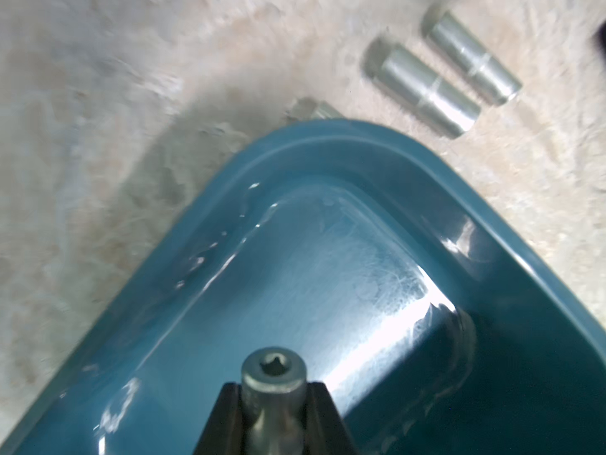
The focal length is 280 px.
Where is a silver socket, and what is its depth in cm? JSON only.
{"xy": [274, 368], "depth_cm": 8.2}
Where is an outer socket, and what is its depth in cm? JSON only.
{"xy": [396, 70], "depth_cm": 12.6}
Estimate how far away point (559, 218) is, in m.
0.138
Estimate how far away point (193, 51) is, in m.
0.145
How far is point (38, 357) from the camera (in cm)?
17.8
